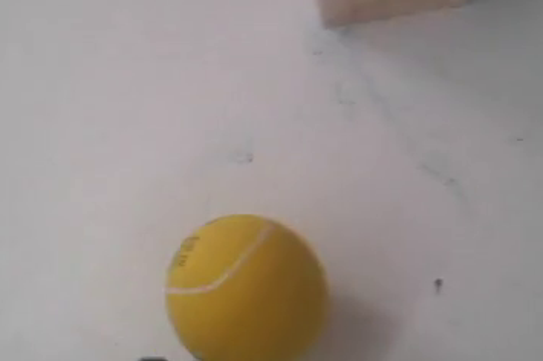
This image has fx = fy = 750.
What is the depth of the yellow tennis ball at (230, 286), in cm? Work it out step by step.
Physical size ~ 5.5 cm
Opposite edges: (173, 258), (318, 331)
Size in the image = sqrt((318 - 173)**2 + (331 - 258)**2) = 162 px
Depth = focal length * physical size / size in the image = 750 * 5.5 / 162 = 25.5 cm
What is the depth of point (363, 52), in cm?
32.6
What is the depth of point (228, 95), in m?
0.340
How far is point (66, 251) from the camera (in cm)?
34.2
